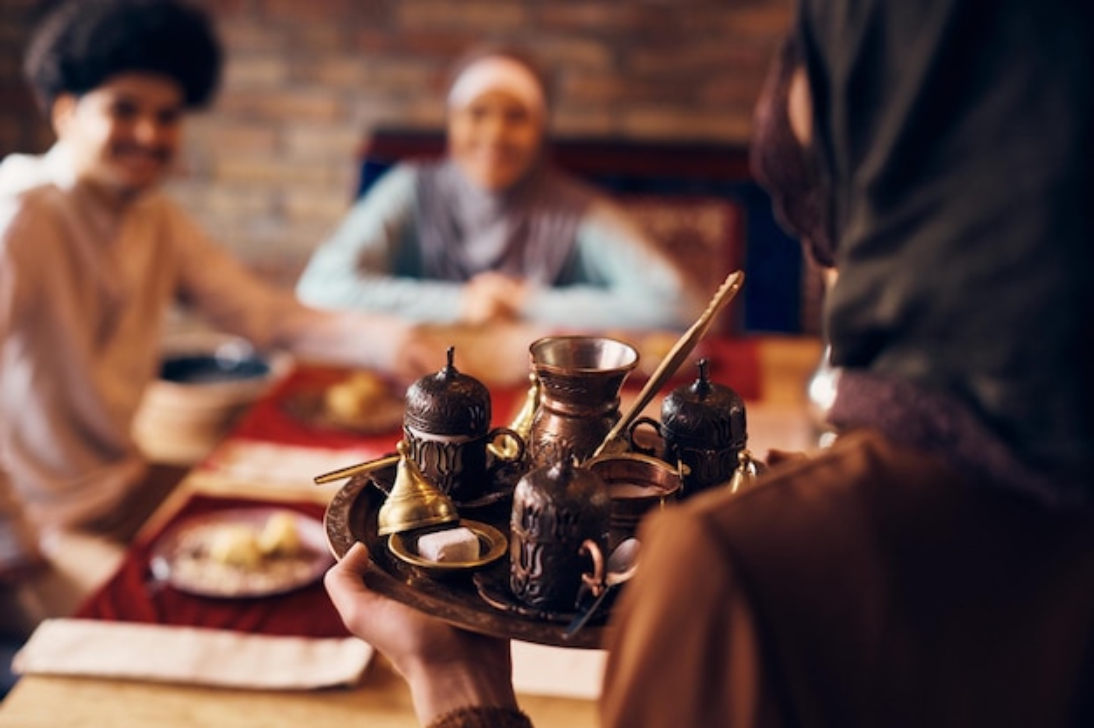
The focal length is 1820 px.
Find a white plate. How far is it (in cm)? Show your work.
Pixel: (235, 578)
Endpoints: (151, 557), (331, 556)
Apparent size = √((331 - 151)² + (557 - 556)²) = 180 px
Physical size ≈ 17.7 cm
Depth = focal length × physical size / apparent size = 1820 × 17.7 / 180 = 179.0 cm
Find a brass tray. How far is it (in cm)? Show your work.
Pixel: (450, 587)
Endpoints: (327, 507), (600, 646)
Apparent size = √((600 - 327)² + (646 - 507)²) = 306 px
Physical size ≈ 21.6 cm
Depth = focal length × physical size / apparent size = 1820 × 21.6 / 306 = 128.5 cm
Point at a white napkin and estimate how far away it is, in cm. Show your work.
Pixel: (191, 657)
Endpoints: (23, 646), (366, 664)
Apparent size = √((366 - 23)² + (664 - 646)²) = 343 px
Physical size ≈ 30.8 cm
Depth = focal length × physical size / apparent size = 1820 × 30.8 / 343 = 163.4 cm
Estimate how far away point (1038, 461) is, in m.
0.998
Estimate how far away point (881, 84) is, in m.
1.006
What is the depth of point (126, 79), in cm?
231.7
